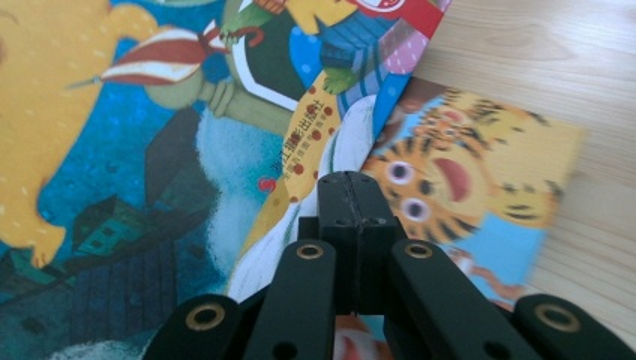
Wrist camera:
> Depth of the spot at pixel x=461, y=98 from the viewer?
It's 12.8 cm away.
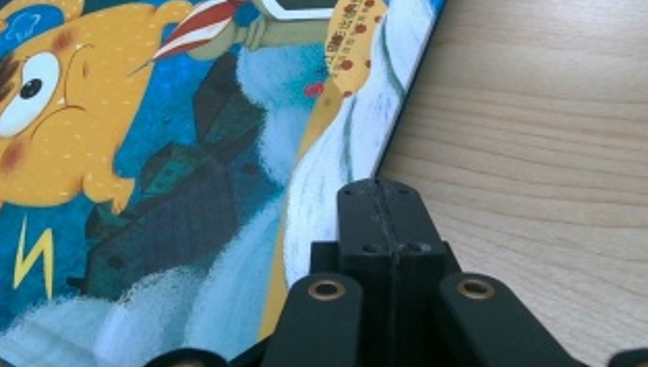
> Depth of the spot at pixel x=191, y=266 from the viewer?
It's 12.5 cm away.
